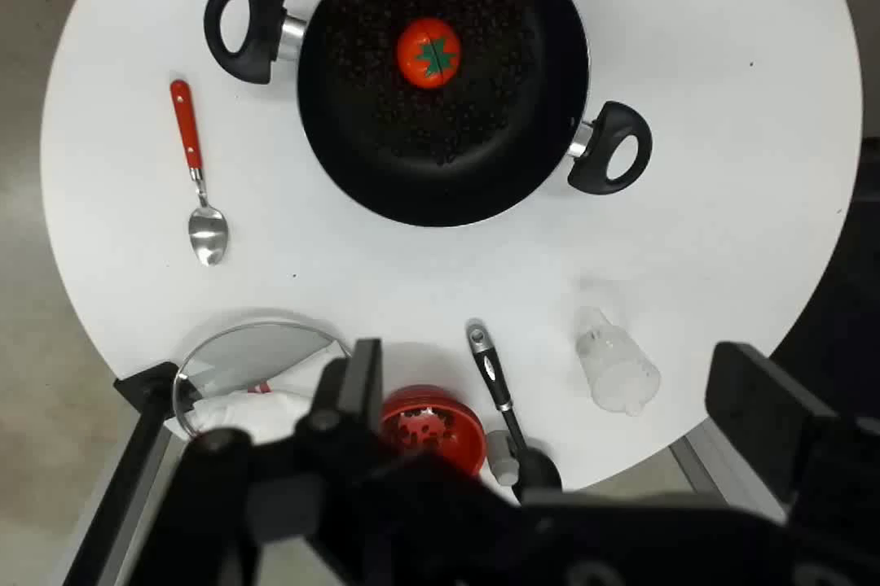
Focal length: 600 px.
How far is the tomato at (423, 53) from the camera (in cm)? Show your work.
Real span ~ 5.7 cm
Endpoints: (397, 53), (460, 53)
Span in the image = 460 - 397 = 63 px
Depth = focal length * real span / span in the image = 600 * 5.7 / 63 = 54.3 cm
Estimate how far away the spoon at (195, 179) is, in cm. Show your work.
Real span ~ 19.3 cm
Endpoints: (171, 83), (216, 263)
Span in the image = sqrt((216 - 171)**2 + (263 - 83)**2) = 186 px
Depth = focal length * real span / span in the image = 600 * 19.3 / 186 = 62.3 cm
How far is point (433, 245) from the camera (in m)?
0.67
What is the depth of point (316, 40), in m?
0.51
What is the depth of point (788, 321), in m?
0.73
